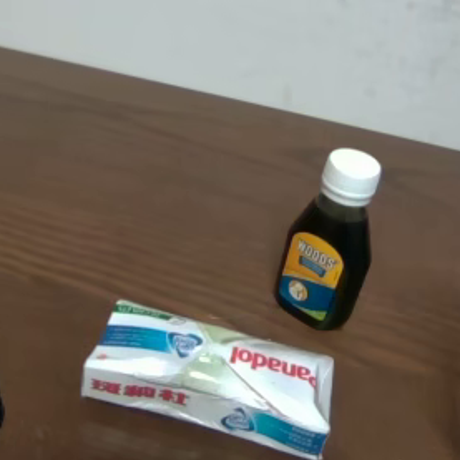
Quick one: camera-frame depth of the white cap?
29 centimetres.
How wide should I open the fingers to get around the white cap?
3 centimetres.
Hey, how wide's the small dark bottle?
5 centimetres.
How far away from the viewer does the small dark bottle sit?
31 centimetres.
